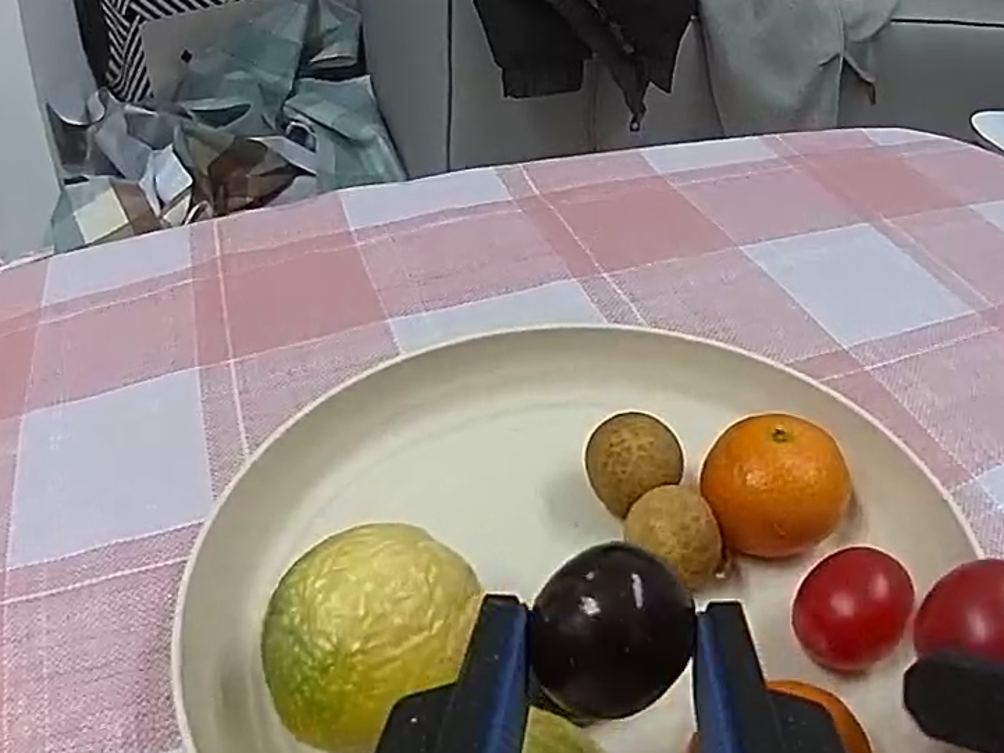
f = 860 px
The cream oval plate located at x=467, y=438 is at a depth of 0.250 m.
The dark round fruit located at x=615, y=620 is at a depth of 0.112 m.
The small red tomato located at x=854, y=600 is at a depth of 0.189 m.
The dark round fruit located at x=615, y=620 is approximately 0.026 m in width.
